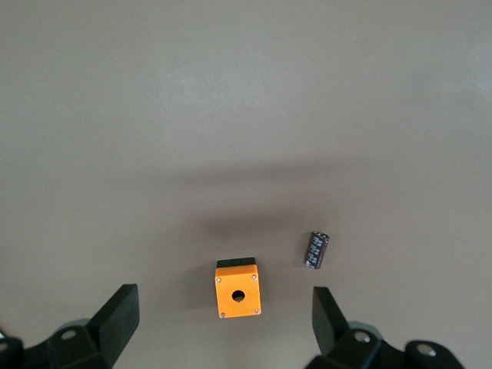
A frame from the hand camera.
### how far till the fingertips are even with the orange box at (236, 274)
31.9 centimetres

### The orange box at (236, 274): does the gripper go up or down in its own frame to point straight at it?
down

